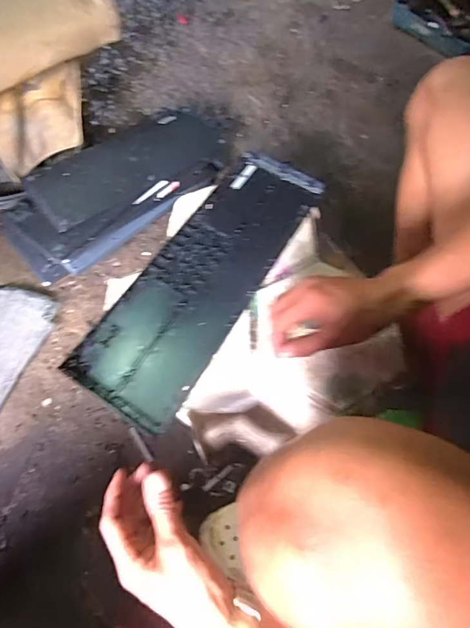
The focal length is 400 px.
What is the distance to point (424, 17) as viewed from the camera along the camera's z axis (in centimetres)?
131.3

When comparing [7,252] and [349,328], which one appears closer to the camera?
[349,328]

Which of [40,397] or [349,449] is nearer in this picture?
[349,449]

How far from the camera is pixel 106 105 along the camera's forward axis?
107.7 centimetres

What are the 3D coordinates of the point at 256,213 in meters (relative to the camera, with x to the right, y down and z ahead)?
(0.029, -0.157, 0.614)

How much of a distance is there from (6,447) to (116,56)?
1163 mm

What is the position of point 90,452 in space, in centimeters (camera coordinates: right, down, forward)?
(-24.3, 22.5, 66.3)

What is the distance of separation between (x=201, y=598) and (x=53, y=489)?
1.279 ft

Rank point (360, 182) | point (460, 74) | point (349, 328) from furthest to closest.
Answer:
point (360, 182)
point (460, 74)
point (349, 328)

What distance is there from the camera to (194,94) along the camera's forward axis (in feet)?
3.720

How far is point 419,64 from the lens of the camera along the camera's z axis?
125.8 centimetres

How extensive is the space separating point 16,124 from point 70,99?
15.0 centimetres

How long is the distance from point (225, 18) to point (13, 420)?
4.675 ft

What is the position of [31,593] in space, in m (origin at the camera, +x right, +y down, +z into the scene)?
(-0.288, 0.386, 0.566)

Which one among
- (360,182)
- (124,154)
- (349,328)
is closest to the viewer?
(349,328)

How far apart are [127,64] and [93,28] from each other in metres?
0.574

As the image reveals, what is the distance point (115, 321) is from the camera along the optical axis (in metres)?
0.502

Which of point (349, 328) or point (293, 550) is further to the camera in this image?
point (349, 328)

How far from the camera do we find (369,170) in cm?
106.0

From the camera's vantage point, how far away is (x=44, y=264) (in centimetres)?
70.0

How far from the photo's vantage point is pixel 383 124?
1.145 meters

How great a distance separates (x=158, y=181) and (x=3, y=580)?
0.699 m

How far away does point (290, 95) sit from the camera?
3.866 feet
